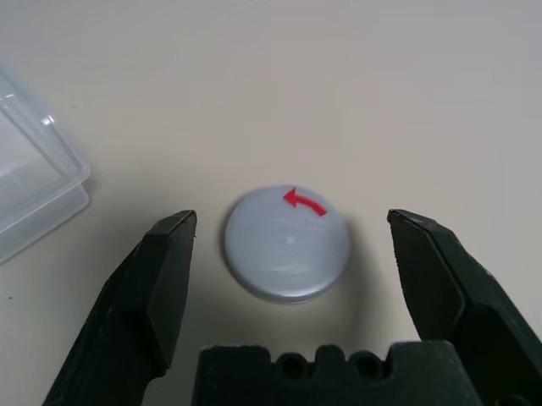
Operator: Say which is nearer to the lens: the spot at pixel (247, 247) or the spot at pixel (137, 389).
Options: the spot at pixel (137, 389) | the spot at pixel (247, 247)
Robot: the spot at pixel (137, 389)
Operator: how much deeper in the frame is the spot at pixel (305, 287) than the spot at pixel (437, 387)
Options: 16 centimeters | 8 centimeters | 35 centimeters | 74 centimeters
Robot: 8 centimeters
Operator: What distance separates the cap located at (288, 250) from the camera?
Options: 21 centimeters | 14 centimeters | 33 centimeters | 52 centimeters
Robot: 14 centimeters
Operator: The spot at pixel (312, 277) is how far from the camera?
Options: 13 centimeters | 25 centimeters
Robot: 13 centimeters
Operator: Please tell me the depth of the spot at pixel (425, 381) as seen from the camera.
Options: 44 centimeters | 5 centimeters | 11 centimeters | 22 centimeters
Robot: 5 centimeters
Operator: How far apart are the cap located at (288, 250) and the spot at pixel (151, 316) in real space, point to point?
Options: 7 centimeters | 3 centimeters
Robot: 7 centimeters
Operator: Tell me the distance from the camera to the spot at pixel (151, 316).
Options: 8 centimeters | 4 centimeters
Robot: 8 centimeters
Operator: How far is it from the spot at pixel (312, 277) over to the spot at pixel (247, 247)?
Options: 5 centimeters | 1 centimeter | 10 centimeters | 3 centimeters
Robot: 3 centimeters
